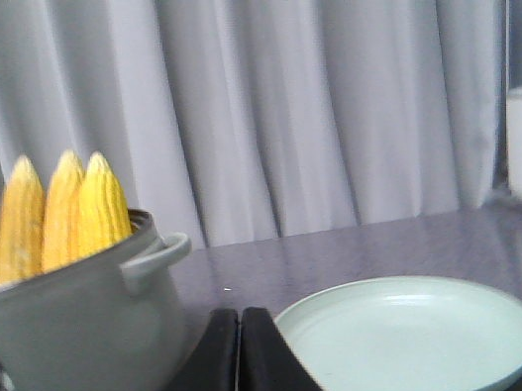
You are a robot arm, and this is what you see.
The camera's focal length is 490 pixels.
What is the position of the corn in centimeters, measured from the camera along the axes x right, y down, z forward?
(-20.4, 1.3, 45.9)

